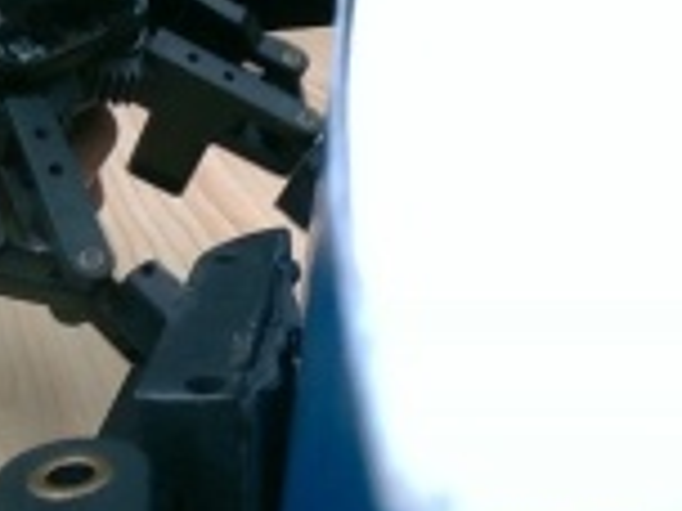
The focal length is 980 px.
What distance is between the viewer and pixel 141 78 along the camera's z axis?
0.25m

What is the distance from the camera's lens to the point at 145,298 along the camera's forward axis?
209 millimetres

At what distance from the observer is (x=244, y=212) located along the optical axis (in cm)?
45.9

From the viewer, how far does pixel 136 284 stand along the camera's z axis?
209 mm

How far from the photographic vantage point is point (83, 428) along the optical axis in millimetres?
342

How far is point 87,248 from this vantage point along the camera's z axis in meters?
0.21

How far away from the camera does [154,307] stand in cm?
20.9

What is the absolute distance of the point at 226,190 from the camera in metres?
0.47
